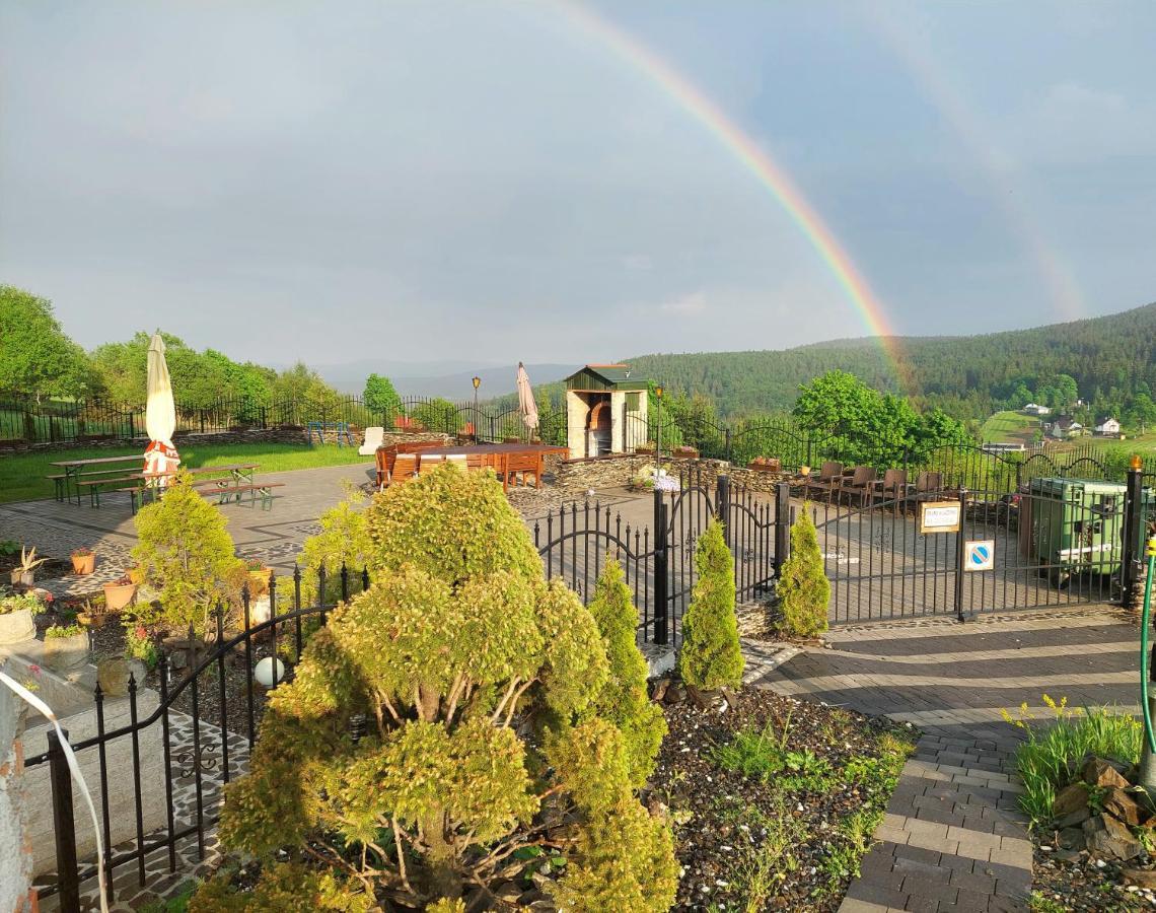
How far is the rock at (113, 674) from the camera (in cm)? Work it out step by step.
Edge pixels: (114, 657), (114, 697)
Physical span ≈ 29.0 cm
Span in pixels = 697 - 657 = 40 px
Focal length ≈ 750 px
Depth = focal length · physical span / span in pixels = 750 · 29.0 / 40 = 543.8 cm
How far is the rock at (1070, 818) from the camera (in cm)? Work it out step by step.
Edge pixels: (1055, 824), (1091, 814)
Physical span ≈ 20.2 cm
Span in pixels = √((1091 - 1055)² + (824 - 814)²) = 37 px
Depth = focal length · physical span / span in pixels = 750 · 20.2 / 37 = 409.5 cm
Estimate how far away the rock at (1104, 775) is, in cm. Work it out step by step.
Edge pixels: (1083, 773), (1131, 786)
Physical span ≈ 28.1 cm
Span in pixels = √((1131 - 1083)² + (786 - 773)²) = 50 px
Depth = focal length · physical span / span in pixels = 750 · 28.1 / 50 = 421.5 cm
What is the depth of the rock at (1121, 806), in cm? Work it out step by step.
Edge pixels: (1105, 791), (1140, 821)
Physical span ≈ 24.9 cm
Span in pixels = √((1140 - 1105)² + (821 - 791)²) = 46 px
Depth = focal length · physical span / span in pixels = 750 · 24.9 / 46 = 406.0 cm
